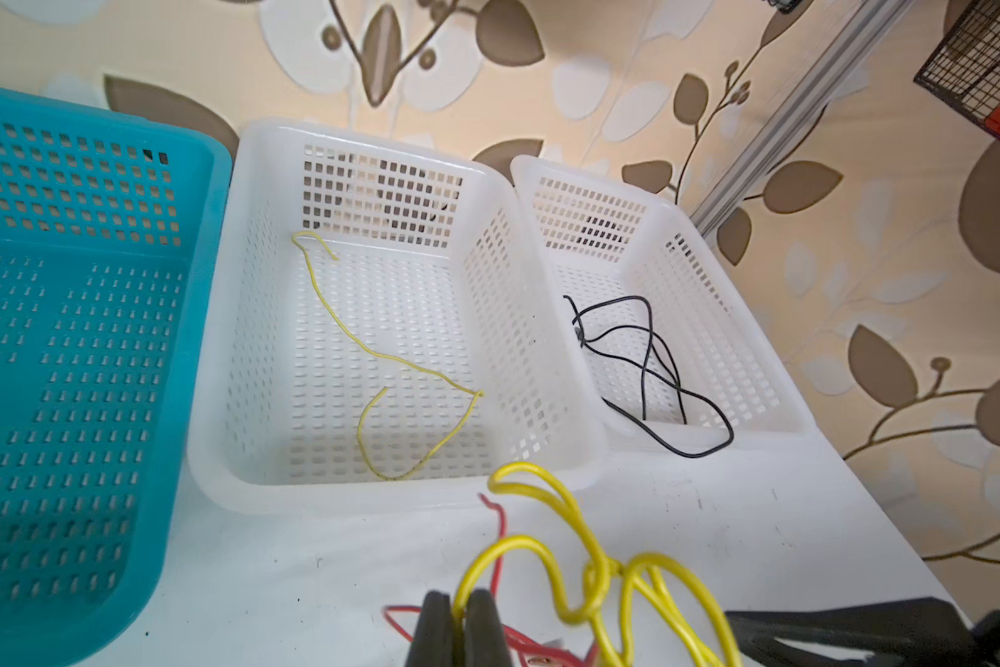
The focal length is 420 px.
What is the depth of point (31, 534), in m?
0.25
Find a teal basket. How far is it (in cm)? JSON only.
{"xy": [39, 213], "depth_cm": 34.1}
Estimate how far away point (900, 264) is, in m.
0.54
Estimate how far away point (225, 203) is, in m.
0.31
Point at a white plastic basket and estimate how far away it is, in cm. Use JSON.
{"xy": [437, 278], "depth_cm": 48.3}
